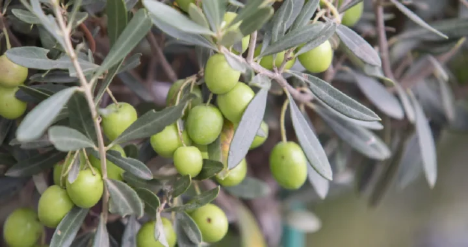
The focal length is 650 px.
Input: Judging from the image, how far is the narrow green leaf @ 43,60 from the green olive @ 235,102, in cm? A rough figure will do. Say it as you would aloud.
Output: Eight centimetres
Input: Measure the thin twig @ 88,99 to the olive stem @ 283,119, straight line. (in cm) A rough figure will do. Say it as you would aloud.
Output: Ten centimetres
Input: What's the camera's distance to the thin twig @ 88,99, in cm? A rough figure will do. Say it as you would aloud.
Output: Twenty-seven centimetres
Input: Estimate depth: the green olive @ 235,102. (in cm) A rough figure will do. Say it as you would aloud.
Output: Twenty-eight centimetres
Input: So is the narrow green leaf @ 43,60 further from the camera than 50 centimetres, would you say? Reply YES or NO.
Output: NO
